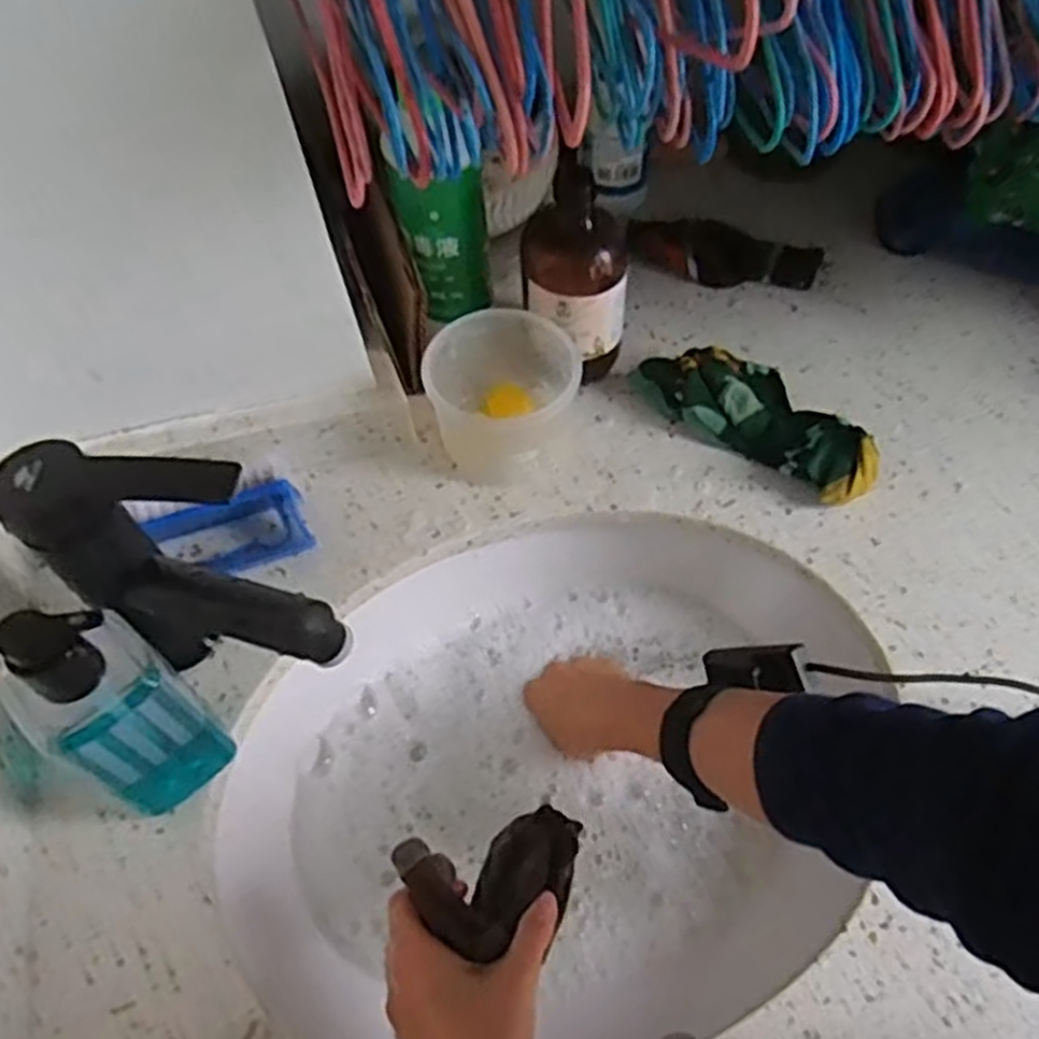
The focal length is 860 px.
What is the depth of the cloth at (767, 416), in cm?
61.0
